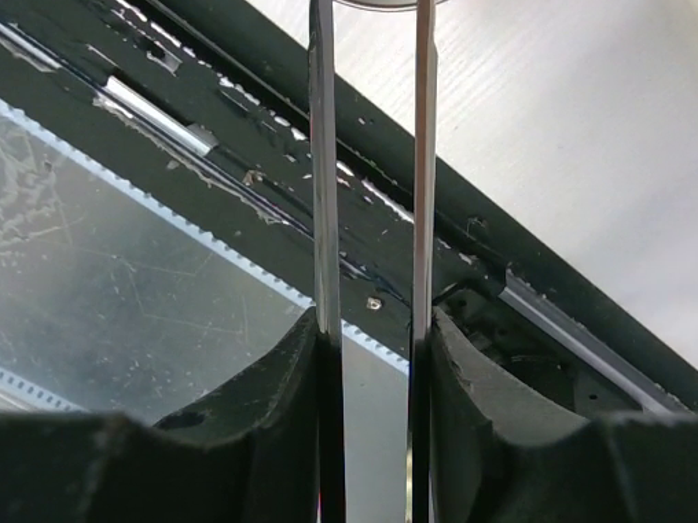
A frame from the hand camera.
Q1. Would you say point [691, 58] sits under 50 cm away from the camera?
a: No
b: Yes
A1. b

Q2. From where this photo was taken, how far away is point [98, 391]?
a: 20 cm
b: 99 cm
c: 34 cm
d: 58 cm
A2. d

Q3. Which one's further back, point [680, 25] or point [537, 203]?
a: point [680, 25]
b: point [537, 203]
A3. b

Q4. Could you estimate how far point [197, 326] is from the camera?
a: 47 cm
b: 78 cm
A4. a

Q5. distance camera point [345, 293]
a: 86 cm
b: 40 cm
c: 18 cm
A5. b

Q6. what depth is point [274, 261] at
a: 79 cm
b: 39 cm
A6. b

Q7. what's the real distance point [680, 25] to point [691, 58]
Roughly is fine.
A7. 2 cm

